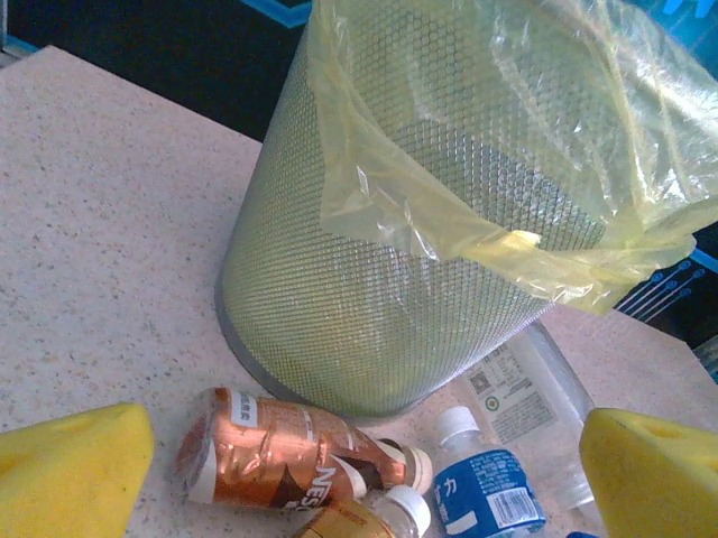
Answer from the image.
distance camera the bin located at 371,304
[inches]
9.3
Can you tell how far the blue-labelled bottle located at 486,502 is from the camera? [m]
0.272
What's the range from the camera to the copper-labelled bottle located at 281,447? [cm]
22.3
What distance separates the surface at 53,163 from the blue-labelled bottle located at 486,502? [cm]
41.9
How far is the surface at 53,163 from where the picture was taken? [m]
0.360
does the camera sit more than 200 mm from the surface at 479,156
No.
